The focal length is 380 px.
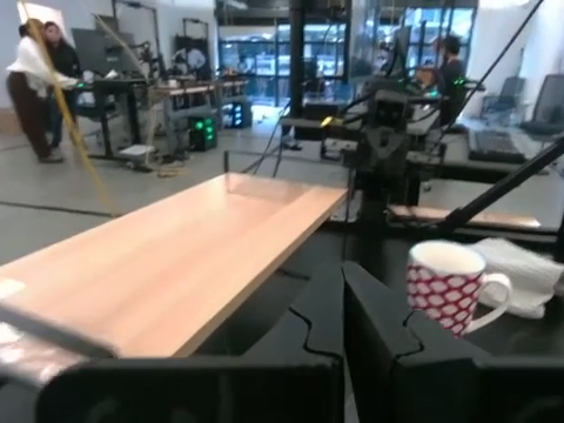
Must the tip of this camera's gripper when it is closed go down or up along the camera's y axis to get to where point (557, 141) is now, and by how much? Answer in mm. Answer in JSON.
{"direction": "up", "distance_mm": 143}

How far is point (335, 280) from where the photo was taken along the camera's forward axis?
0.090m

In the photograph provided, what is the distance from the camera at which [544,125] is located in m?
4.223

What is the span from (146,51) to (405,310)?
5.452 meters

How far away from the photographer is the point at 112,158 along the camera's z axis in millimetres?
4697

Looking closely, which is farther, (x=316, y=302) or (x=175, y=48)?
(x=175, y=48)

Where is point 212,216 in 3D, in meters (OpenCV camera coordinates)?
(-0.079, 0.006, 0.441)

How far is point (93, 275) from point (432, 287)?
332mm

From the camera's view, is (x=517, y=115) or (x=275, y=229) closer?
(x=275, y=229)

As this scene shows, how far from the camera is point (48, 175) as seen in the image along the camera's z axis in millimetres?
4083

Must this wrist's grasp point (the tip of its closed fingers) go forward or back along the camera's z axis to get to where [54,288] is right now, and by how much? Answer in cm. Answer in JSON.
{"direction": "forward", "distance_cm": 19.4}

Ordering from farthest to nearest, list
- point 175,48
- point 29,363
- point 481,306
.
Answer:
point 175,48 → point 481,306 → point 29,363

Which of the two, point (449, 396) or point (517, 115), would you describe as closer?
point (449, 396)

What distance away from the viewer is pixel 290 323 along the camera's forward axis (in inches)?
2.70

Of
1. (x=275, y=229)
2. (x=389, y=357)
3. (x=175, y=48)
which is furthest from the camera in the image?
(x=175, y=48)

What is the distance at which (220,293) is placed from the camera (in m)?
0.292

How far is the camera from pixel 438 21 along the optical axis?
370.2cm

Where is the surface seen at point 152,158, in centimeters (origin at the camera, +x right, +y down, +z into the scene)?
(-158.2, -65.3, 476.5)

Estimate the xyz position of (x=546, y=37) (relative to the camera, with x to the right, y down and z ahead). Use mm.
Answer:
(2992, -1972, 4081)

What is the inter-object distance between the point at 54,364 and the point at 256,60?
5.282 meters

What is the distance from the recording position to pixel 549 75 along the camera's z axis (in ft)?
13.492

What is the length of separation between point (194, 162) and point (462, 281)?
4505 mm

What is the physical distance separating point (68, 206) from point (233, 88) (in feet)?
9.105

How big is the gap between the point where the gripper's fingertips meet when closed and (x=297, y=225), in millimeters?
309

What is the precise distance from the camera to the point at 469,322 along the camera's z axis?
0.428m

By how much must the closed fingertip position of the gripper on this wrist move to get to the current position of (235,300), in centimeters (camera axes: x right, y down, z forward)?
(-5.2, 4.7, 18.2)

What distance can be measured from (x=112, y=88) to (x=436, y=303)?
493.8 cm
